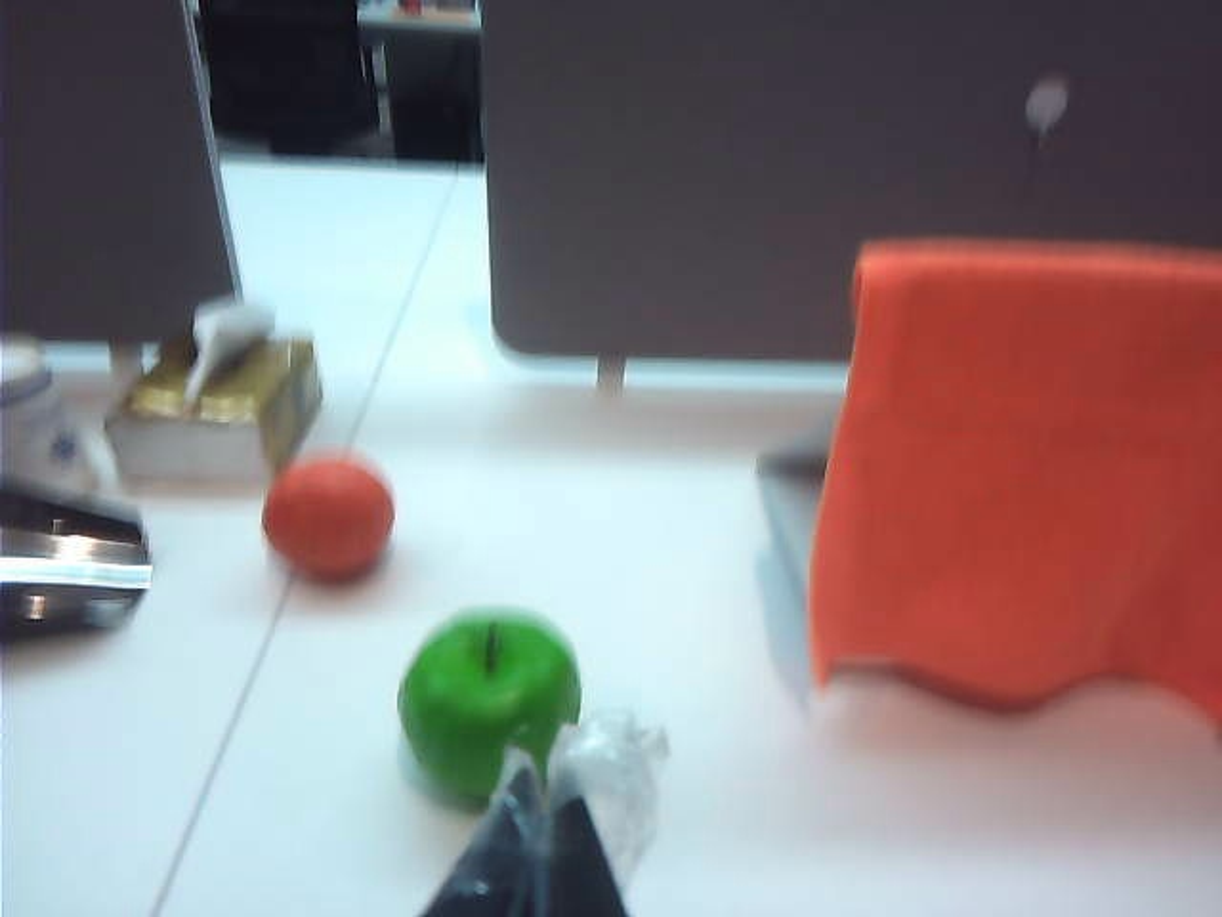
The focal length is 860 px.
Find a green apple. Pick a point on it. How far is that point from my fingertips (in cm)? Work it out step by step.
Where the fingertips would meet: at (542, 808), depth: about 9.5 cm
Green apple: at (489, 686), depth: about 36.2 cm
Ahead = object depth - fingertip depth = 36.2 - 9.5 = 26.7 cm
Right of the fingertips: about -4.8 cm
Down from the fingertips: about 5.7 cm
Total distance = sqrt(ahead^2 + right^2 + down^2) = sqrt(26.7^2 + (-4.8)^2 + 5.7^2) = 27.7 cm
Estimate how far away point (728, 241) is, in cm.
68.7
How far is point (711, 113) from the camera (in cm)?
63.3
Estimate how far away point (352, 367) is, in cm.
75.4
